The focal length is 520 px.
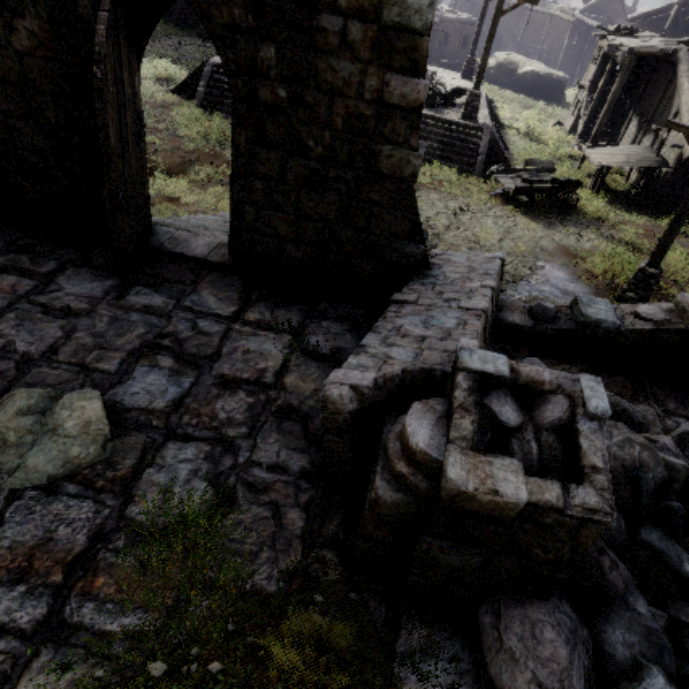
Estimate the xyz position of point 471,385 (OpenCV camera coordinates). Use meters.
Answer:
(1.14, 0.36, 4.51)

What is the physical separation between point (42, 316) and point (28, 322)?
8.1 inches

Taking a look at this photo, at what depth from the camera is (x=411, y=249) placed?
8185 mm

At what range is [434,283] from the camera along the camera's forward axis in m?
7.82

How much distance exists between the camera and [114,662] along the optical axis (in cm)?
419

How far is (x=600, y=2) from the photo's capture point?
1623 inches

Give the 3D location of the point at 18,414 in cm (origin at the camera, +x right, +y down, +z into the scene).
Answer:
(-342, 73, 580)

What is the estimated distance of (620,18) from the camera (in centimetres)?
4384

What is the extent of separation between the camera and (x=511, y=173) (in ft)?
64.1

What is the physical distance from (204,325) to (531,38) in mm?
48791

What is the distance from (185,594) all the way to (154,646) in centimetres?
44

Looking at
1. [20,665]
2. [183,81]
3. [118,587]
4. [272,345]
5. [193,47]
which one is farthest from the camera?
[193,47]

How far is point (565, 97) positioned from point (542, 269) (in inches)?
1189

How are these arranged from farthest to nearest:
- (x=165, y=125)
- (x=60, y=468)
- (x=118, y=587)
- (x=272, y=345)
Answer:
(x=165, y=125), (x=272, y=345), (x=60, y=468), (x=118, y=587)

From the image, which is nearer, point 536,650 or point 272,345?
point 536,650

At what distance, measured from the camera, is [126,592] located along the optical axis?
187 inches

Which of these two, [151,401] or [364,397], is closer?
[364,397]

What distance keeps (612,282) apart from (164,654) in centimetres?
1510

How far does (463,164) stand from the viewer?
68.1ft

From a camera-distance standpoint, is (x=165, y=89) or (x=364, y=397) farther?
(x=165, y=89)

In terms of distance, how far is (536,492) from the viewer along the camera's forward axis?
155 inches

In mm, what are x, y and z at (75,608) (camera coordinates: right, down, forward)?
(-2196, 2172, 4514)

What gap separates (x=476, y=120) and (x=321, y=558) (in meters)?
20.7
